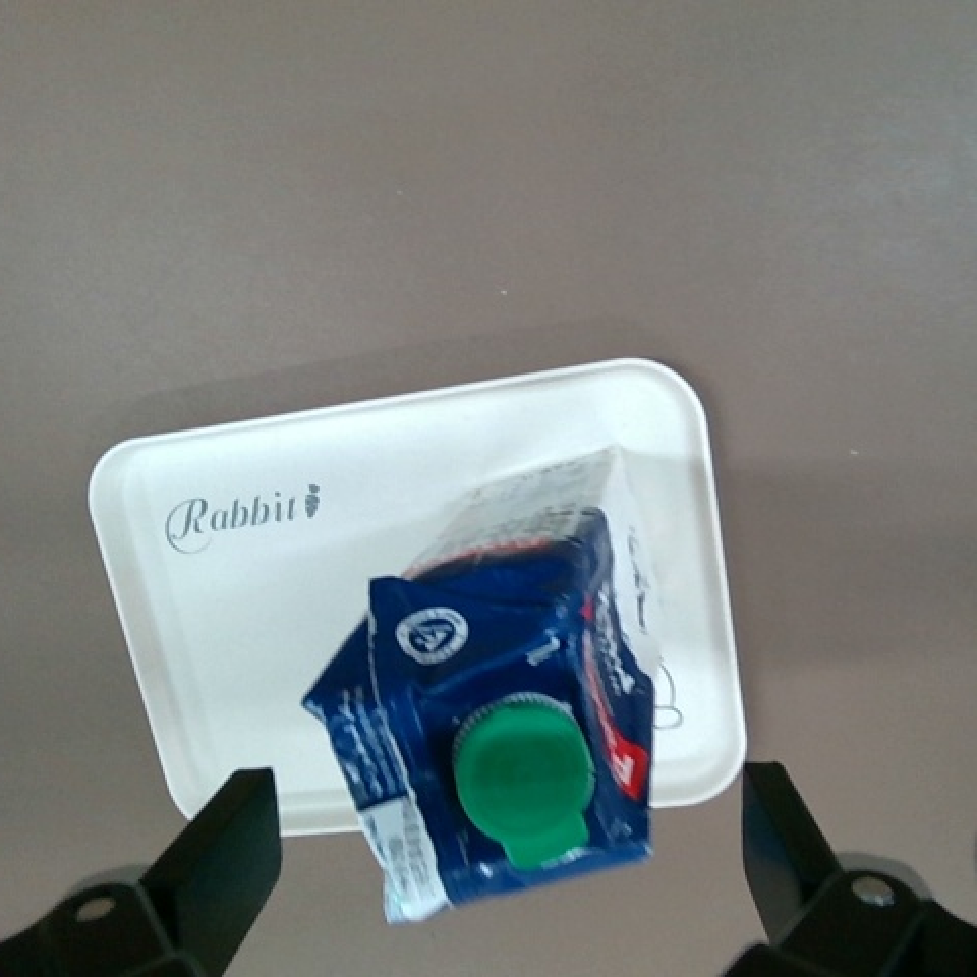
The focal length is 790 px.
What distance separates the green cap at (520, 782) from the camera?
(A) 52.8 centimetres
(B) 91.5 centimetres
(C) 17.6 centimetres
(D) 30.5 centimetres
(C)
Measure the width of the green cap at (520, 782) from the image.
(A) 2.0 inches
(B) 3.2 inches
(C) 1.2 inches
(C)
